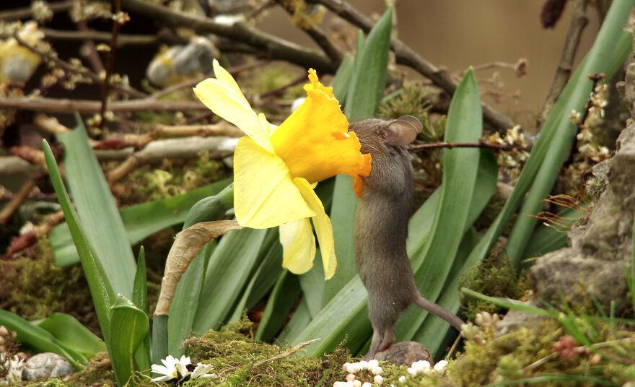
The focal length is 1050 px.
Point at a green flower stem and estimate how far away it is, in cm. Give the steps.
Position in the image: (193, 217)
Edges: (152, 362), (230, 184)
Size in the image = sqrt((230 - 152)^2 + (362 - 184)^2) = 194 px
True size: about 8.6 cm
Depth = focal length * true size / size in the image = 1050 * 8.6 / 194 = 46.5 cm
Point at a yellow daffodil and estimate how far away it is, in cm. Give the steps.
Position in the image: (287, 166)
Edges: (216, 62), (330, 276)
Size in the image = sqrt((330 - 216)^2 + (276 - 62)^2) = 242 px
True size: about 10.4 cm
Depth = focal length * true size / size in the image = 1050 * 10.4 / 242 = 45.1 cm
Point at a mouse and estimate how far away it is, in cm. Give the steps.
Position in the image: (387, 228)
Edges: (383, 120), (392, 343)
Size in the image = sqrt((392 - 383)^2 + (343 - 120)^2) = 223 px
True size: about 10.7 cm
Depth = focal length * true size / size in the image = 1050 * 10.7 / 223 = 50.4 cm
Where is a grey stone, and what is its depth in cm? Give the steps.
Position in the image: (405, 354)
Edges: (375, 354), (429, 353)
Size in the image = sqrt((429 - 375)^2 + (354 - 353)^2) = 54 px
True size: about 2.5 cm
Depth = focal length * true size / size in the image = 1050 * 2.5 / 54 = 48.6 cm
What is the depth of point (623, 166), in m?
0.40
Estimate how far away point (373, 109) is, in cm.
62.3
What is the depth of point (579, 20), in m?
0.66
